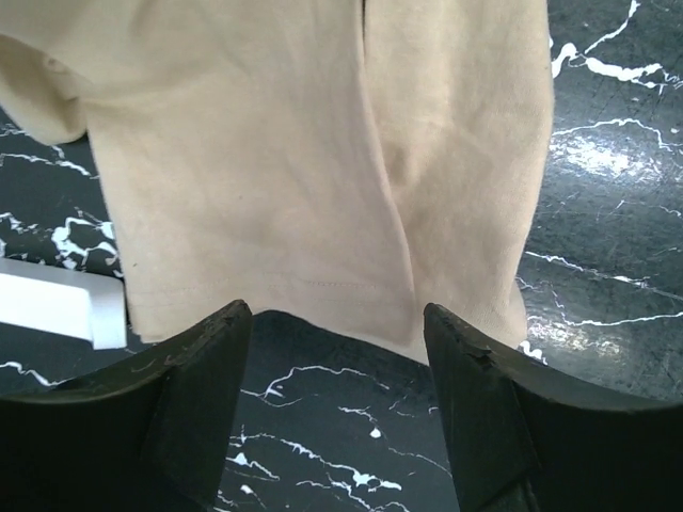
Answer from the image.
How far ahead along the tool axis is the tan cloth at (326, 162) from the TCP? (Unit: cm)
6
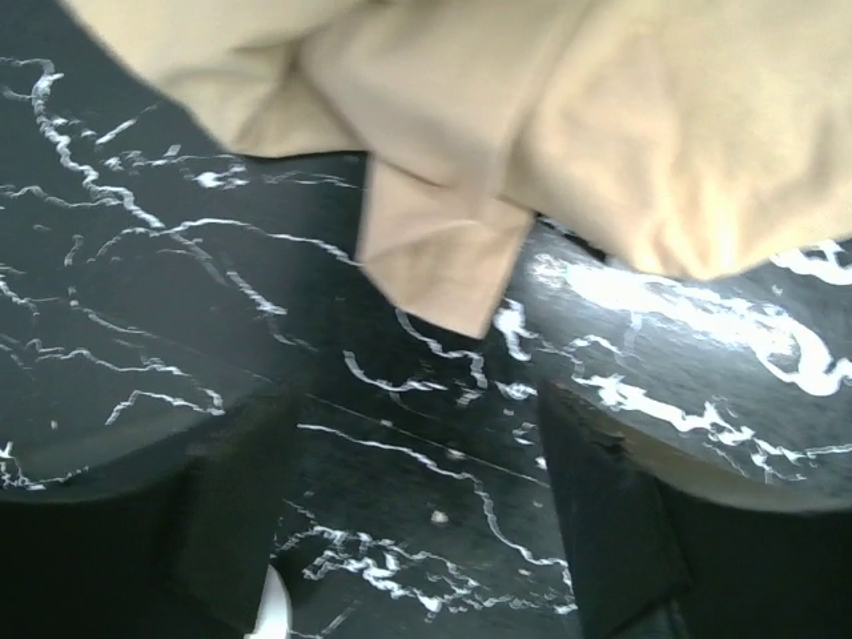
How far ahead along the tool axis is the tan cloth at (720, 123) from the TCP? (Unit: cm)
7
